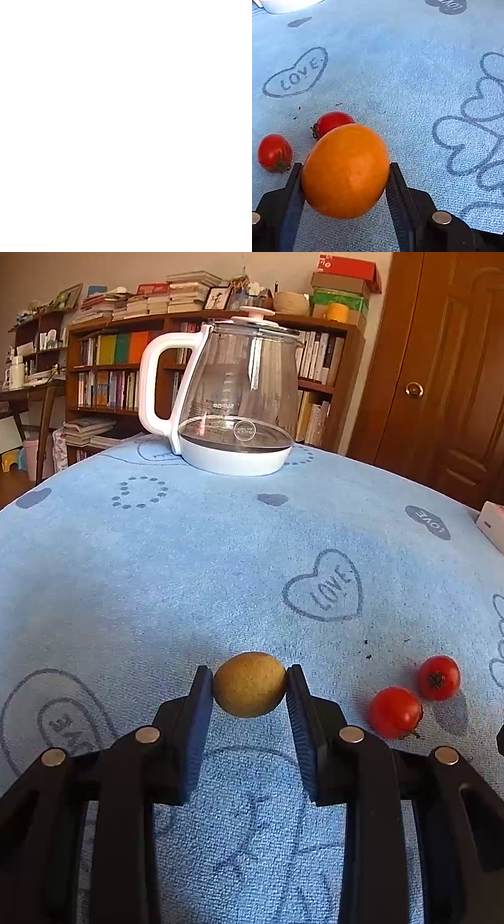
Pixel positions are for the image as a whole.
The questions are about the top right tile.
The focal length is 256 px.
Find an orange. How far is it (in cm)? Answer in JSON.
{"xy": [346, 172], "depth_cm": 9.8}
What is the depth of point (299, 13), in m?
0.38
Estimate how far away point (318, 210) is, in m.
0.10
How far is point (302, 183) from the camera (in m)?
0.11
